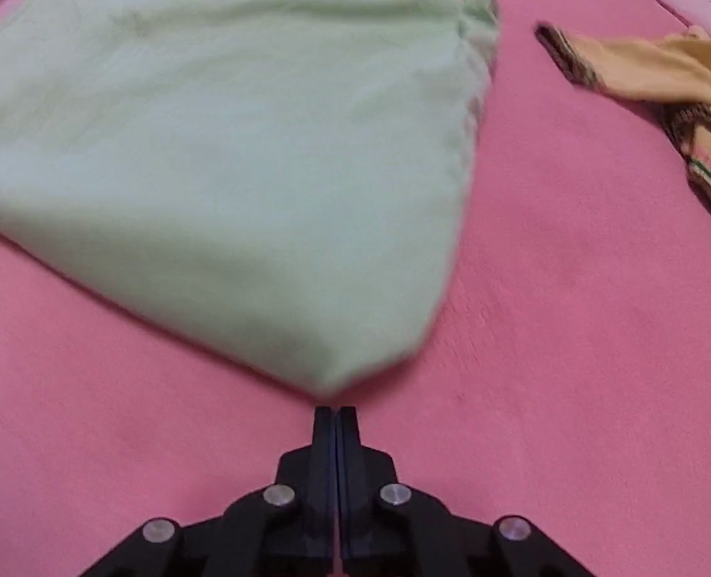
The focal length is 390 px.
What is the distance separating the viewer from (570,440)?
12.9cm

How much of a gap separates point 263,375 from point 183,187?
8.0 centimetres

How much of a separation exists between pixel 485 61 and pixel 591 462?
8.57 inches

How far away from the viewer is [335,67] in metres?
0.17

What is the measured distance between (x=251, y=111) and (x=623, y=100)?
0.28 m

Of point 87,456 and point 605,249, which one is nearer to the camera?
point 87,456

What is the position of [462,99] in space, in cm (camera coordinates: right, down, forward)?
(5.6, -9.8, 17.8)

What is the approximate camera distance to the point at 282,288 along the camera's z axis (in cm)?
12.4

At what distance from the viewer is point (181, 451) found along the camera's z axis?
0.353 feet

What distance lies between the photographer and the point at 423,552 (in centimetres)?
5.5

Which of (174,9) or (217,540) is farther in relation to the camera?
(174,9)

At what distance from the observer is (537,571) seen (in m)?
0.05

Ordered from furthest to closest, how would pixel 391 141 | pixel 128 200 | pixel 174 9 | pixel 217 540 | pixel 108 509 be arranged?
pixel 174 9 → pixel 391 141 → pixel 128 200 → pixel 108 509 → pixel 217 540

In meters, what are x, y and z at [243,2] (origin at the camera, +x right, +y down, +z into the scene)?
(-0.069, -0.190, 0.193)

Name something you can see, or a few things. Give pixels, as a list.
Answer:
- yellow garment (671, 72)

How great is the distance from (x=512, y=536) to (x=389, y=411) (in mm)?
69

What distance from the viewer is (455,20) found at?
0.20m

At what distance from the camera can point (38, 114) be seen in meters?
0.14
